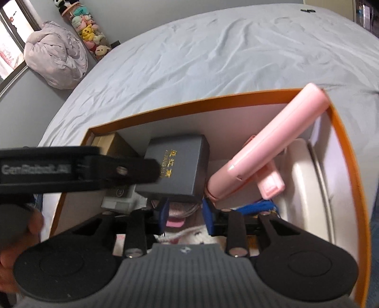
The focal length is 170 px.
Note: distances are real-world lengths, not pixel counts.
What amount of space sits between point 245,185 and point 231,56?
0.383 metres

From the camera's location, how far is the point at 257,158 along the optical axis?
0.528ft

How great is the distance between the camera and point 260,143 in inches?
6.13

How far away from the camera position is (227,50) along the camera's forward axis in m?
0.448

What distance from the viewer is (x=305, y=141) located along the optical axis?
0.182 m

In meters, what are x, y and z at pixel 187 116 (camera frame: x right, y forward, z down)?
(0.002, 0.187, -0.044)

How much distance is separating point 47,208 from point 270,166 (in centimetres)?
52.0

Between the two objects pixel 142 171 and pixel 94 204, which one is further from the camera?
pixel 94 204

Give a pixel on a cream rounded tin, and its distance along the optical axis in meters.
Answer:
(305, 189), 0.140 meters

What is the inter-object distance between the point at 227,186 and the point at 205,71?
0.338 m

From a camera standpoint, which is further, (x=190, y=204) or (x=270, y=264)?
(x=190, y=204)

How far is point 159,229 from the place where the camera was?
9.0cm

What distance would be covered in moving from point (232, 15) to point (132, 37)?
1.648m

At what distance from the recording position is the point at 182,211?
203 millimetres

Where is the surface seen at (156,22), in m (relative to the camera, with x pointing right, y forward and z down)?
(-0.344, 1.615, -1.589)

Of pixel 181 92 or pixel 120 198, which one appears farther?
pixel 181 92

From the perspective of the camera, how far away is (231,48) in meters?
0.450

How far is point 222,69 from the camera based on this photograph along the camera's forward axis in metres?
0.396
